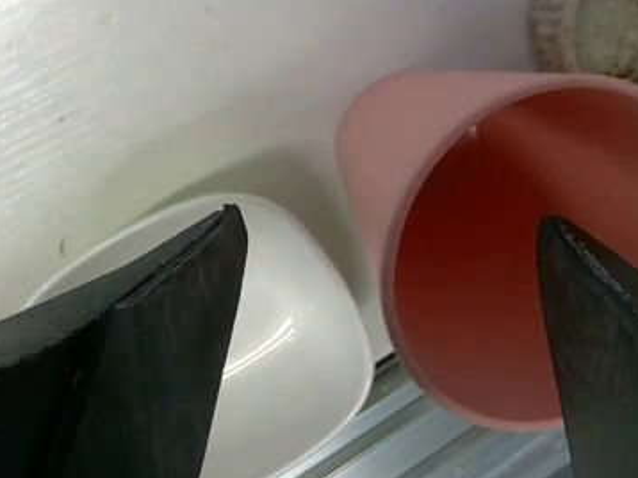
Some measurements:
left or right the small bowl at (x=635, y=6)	Right
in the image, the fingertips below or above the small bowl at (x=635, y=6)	Below
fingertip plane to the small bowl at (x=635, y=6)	149 mm
